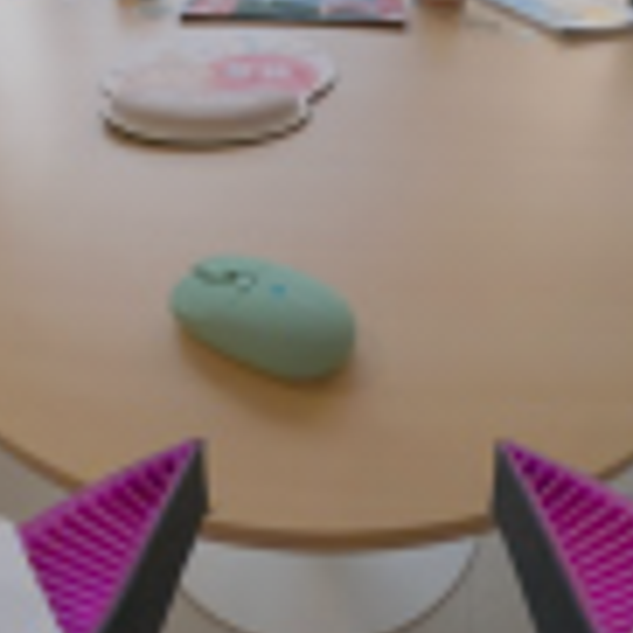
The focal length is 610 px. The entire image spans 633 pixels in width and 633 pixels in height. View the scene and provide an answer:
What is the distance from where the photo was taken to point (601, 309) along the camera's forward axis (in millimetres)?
343

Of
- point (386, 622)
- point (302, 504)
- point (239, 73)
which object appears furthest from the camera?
point (386, 622)

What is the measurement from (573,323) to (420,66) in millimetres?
359

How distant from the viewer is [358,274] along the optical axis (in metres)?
0.360

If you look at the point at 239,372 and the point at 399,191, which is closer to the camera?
the point at 239,372

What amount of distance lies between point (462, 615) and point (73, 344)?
85.3 cm

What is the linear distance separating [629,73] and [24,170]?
25.68 inches

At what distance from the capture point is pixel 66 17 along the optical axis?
0.679 metres

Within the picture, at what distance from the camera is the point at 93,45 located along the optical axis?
608mm

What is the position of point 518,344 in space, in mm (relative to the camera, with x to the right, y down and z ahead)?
(111, 17, 324)

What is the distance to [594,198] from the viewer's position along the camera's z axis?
42.3cm

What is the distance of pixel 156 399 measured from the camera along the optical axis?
29.3 cm

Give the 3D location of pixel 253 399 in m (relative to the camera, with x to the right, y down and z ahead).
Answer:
(-0.031, 0.041, 0.296)

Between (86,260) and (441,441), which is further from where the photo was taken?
(86,260)

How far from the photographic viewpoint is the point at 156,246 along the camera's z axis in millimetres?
372

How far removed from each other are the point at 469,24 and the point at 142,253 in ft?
1.788

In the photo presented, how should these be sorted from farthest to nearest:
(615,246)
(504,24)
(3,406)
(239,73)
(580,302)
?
1. (504,24)
2. (239,73)
3. (615,246)
4. (580,302)
5. (3,406)

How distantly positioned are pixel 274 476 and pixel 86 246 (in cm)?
20.0

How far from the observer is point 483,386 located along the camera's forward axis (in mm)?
304

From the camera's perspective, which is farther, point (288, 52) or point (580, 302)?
point (288, 52)

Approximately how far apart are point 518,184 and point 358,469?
0.885ft

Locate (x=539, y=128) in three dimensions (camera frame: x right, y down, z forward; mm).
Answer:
(198, -163, 496)

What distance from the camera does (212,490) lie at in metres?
0.260
